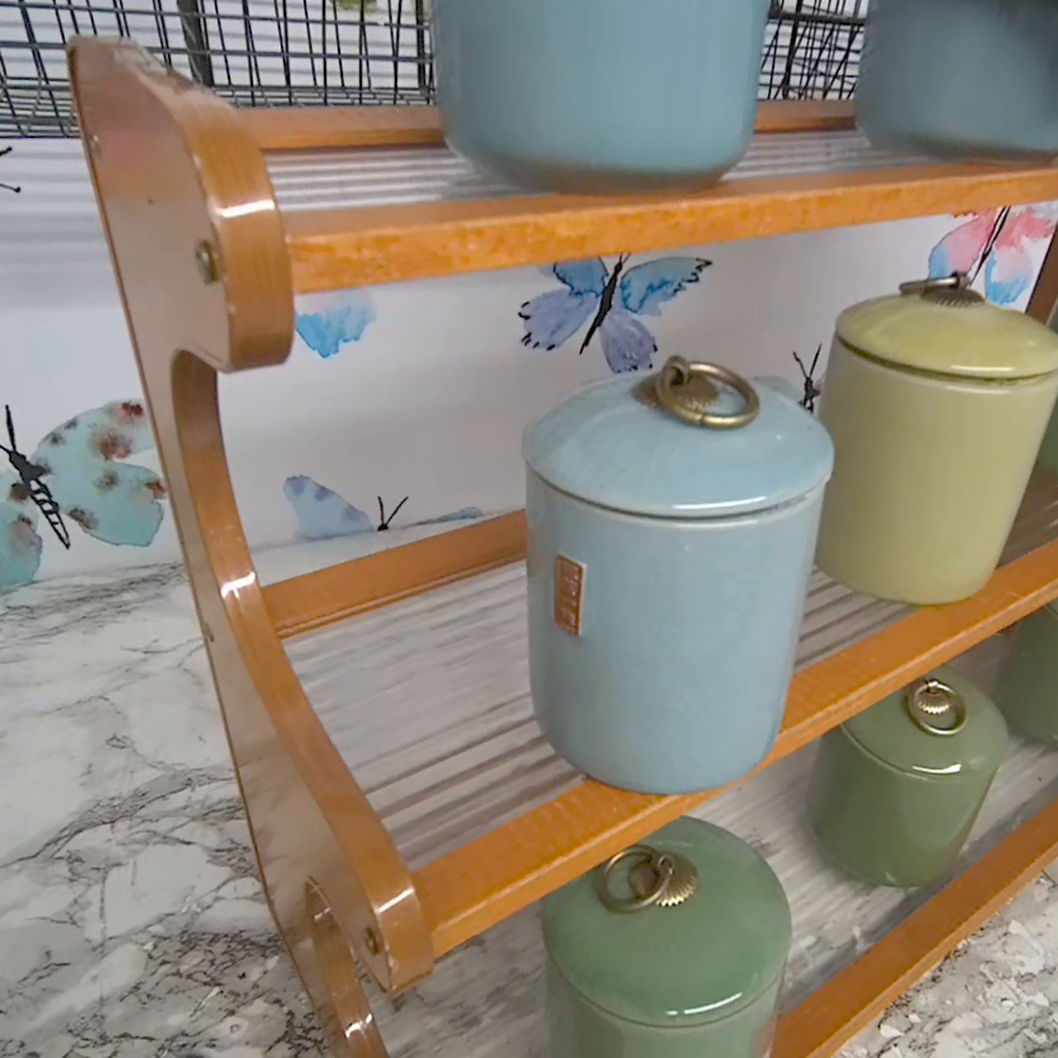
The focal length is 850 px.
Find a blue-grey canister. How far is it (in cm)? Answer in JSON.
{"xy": [676, 460], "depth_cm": 19.3}
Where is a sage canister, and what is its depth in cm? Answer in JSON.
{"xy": [667, 934], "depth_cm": 25.7}
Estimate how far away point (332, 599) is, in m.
0.288
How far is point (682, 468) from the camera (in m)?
0.192
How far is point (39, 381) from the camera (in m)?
0.470
